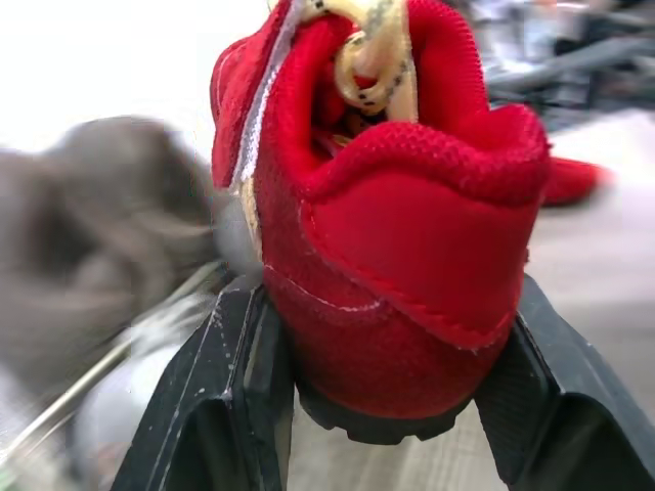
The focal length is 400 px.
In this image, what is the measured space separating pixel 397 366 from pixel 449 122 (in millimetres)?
38

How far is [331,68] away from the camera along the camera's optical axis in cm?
6.1

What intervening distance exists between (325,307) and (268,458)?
0.03m

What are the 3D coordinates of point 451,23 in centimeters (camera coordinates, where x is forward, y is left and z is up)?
(6.1, -1.9, 3.4)

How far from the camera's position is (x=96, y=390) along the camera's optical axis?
0.16 meters

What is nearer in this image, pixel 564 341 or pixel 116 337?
pixel 564 341

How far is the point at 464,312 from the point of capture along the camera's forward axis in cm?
5.5

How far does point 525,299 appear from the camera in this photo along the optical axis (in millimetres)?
68

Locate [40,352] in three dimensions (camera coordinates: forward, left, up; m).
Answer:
(0.172, 0.125, -0.046)

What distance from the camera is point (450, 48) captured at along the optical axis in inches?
2.43

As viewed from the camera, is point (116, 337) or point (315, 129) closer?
point (315, 129)

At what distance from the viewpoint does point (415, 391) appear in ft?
0.21

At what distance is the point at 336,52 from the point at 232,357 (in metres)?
0.05

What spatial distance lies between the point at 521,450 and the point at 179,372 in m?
0.05

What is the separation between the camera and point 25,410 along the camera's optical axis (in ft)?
0.57

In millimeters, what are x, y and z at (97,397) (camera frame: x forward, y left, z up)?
(159, 92, -60)

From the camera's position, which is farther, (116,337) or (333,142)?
(116,337)

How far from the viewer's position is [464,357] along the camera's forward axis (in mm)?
61

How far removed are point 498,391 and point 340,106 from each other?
2.10 inches

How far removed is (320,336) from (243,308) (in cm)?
1.4

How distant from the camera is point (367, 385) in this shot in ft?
0.21
